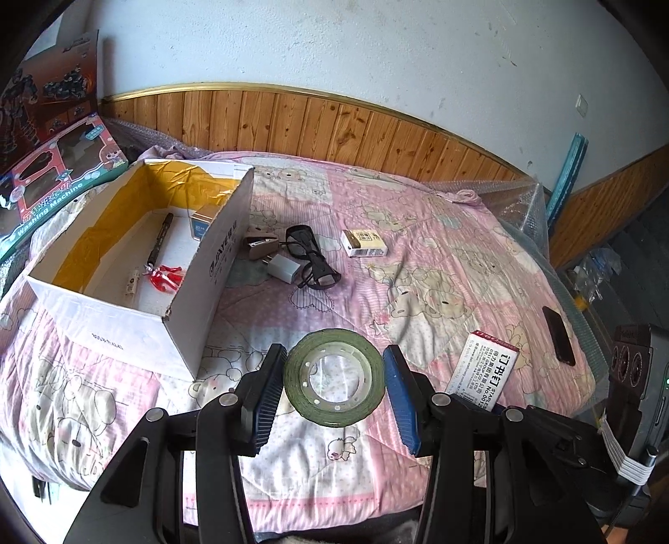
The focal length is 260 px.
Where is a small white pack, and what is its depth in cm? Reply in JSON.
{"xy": [364, 245], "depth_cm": 45.2}
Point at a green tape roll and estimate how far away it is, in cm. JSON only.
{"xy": [335, 419], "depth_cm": 10.8}
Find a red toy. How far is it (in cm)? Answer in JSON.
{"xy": [167, 278], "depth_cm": 30.7}
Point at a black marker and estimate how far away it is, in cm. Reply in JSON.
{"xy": [161, 237], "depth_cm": 36.1}
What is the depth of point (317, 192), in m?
0.599
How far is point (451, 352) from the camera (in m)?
0.353
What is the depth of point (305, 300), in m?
0.362
